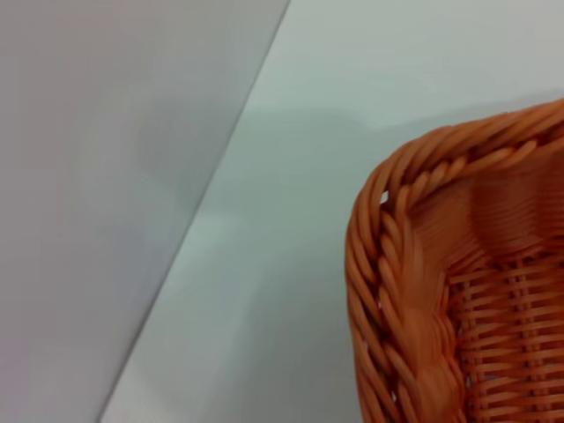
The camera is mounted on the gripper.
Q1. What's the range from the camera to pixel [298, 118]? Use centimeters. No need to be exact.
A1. About 29 cm

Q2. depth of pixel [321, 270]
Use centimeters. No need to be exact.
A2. About 27 cm

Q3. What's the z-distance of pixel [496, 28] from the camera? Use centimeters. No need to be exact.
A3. About 27 cm

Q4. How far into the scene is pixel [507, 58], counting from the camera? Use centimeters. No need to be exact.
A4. About 26 cm

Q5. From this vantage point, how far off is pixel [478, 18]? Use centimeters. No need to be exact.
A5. About 27 cm

